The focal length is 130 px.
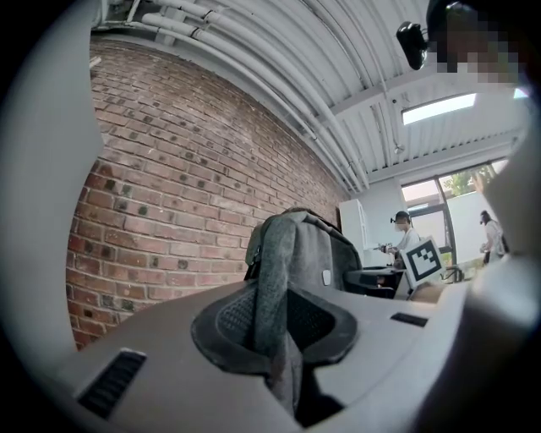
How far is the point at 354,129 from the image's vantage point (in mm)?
1495

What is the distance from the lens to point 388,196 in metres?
2.123

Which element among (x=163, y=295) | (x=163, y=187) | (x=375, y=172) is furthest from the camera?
(x=375, y=172)

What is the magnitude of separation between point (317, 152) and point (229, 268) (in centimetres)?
179.0

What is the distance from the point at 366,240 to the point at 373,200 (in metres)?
1.415

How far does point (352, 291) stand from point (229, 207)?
1.914 feet

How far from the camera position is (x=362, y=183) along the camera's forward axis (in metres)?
2.228

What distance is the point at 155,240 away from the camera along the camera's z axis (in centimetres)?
37.5

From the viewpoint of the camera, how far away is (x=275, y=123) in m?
1.086

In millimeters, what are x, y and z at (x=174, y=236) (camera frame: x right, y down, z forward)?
(-371, 78, 427)

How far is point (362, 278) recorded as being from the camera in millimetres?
191

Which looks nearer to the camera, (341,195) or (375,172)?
(341,195)

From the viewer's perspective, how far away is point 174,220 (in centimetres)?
43.8

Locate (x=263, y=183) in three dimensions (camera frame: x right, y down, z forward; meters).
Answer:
(-0.043, -0.216, 0.815)

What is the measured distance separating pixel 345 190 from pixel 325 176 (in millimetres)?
1096

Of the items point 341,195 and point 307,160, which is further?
point 341,195

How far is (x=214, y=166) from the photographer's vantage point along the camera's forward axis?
598 millimetres
